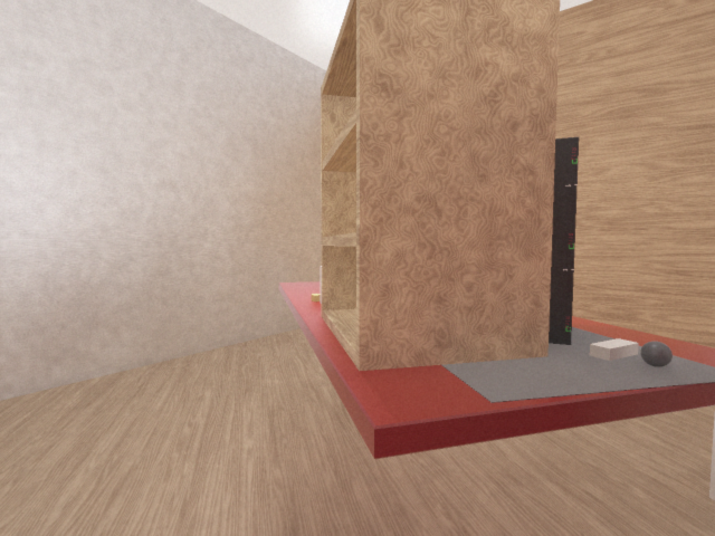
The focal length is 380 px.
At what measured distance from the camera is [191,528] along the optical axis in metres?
1.051

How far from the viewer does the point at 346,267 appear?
0.763 meters

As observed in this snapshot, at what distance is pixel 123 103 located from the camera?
7.523ft

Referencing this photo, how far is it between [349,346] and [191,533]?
935 mm

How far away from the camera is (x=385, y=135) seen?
43.4 cm

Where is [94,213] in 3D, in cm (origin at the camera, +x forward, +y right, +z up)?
(219.6, -153.9, 31.7)

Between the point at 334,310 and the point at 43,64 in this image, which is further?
the point at 43,64

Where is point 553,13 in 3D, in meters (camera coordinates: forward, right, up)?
(0.473, 0.247, 0.320)

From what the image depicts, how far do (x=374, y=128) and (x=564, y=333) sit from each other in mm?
409

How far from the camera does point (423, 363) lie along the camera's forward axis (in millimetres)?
463

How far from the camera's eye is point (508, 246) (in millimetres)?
479

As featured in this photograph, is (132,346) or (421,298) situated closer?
(421,298)

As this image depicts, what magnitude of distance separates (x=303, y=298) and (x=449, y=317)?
2.070ft

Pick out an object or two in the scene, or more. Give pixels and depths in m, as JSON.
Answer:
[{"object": "block", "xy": [613, 350], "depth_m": 0.488}, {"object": "ball", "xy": [656, 354], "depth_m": 0.450}]

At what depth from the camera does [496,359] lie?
0.485m

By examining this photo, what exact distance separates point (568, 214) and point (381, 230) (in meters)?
0.304

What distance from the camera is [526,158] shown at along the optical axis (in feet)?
1.565

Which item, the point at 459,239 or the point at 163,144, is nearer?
the point at 459,239
